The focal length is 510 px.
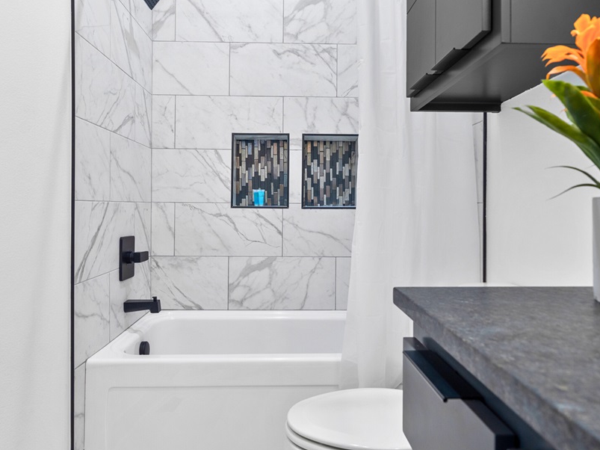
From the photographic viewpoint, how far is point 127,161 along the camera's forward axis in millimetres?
2363

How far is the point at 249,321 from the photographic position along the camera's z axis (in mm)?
2687

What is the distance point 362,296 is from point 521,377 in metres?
1.49

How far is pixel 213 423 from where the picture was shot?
1918 mm

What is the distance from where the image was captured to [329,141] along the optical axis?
2.90 m

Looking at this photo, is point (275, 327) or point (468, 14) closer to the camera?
point (468, 14)

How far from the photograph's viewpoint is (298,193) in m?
2.83

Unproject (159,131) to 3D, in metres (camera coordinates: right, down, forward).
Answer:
(-0.77, -0.51, 2.78)

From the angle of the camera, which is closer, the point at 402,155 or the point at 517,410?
the point at 517,410

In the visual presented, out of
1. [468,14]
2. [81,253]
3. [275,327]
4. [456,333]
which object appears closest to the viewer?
[456,333]

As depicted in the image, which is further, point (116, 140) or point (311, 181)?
point (311, 181)

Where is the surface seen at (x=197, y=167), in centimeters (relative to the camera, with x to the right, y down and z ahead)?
(-56, -31, 280)

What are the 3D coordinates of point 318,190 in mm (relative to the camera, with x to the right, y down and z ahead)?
(107, -194, 2905)

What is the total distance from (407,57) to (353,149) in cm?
132

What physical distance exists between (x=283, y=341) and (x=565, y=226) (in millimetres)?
1664

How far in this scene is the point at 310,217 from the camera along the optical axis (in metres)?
2.82

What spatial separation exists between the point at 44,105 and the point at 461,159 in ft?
4.71

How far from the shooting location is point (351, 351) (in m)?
1.91

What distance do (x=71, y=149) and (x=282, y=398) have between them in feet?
3.87

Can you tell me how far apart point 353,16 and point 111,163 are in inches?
62.4

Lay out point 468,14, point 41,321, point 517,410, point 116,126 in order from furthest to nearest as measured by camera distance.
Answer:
point 116,126 → point 41,321 → point 468,14 → point 517,410

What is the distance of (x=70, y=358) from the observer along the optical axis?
1752 millimetres

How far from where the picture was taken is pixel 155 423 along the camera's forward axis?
1907mm
